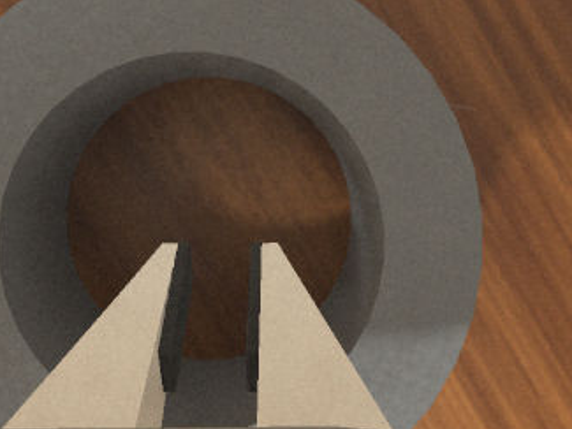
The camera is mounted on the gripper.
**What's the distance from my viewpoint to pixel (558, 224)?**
0.186 m.

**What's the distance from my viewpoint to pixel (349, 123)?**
0.133 m.

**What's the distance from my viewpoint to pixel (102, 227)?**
0.181 m.

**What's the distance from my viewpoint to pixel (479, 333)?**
0.188 m.

